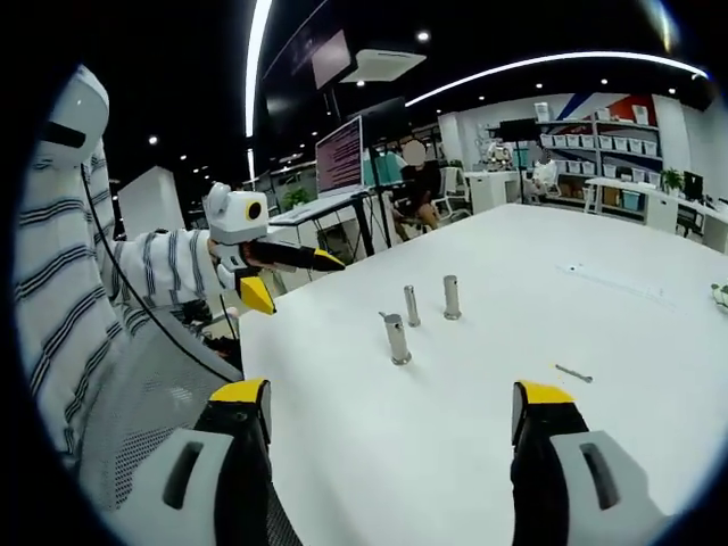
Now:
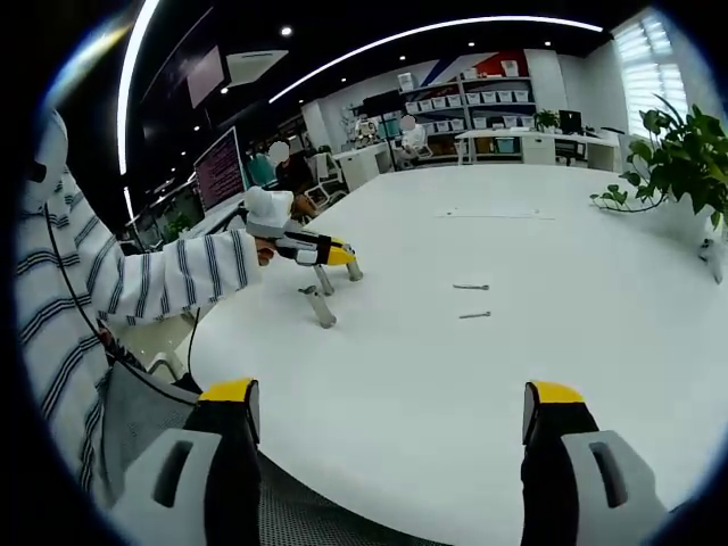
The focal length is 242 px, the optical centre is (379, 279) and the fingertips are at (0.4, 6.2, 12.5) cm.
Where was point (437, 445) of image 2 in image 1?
out of view
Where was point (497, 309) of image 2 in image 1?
[594, 406]
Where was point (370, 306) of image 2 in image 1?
[455, 354]
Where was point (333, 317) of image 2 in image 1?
[409, 355]
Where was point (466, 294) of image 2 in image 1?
[565, 378]
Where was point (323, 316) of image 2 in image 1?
[397, 350]
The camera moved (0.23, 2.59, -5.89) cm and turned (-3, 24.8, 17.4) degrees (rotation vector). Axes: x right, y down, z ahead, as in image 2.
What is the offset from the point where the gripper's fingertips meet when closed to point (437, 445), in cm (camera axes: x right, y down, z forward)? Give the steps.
In image 1: out of view, so can't triangulate
Depth: about 17.3 cm
Right of the camera: about 5.1 cm
Down from the camera: about 14.7 cm
Offset = (right, down, depth) - fingertips = (5.1, 14.7, 17.3) - (0.4, 6.2, 12.5) = (4.7, 8.5, 4.8) cm
Between the fingers? no
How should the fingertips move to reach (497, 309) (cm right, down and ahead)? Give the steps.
In image 1: (594, 406)
Lens distortion: too large to triangulate
Depth: about 28.3 cm
Right of the camera: about 15.1 cm
Down from the camera: about 4.0 cm
Offset = (right, down, depth) - fingertips = (15.1, 4.0, 28.3) - (0.4, 6.2, 12.5) = (14.7, -2.2, 15.8) cm
Between the fingers? no
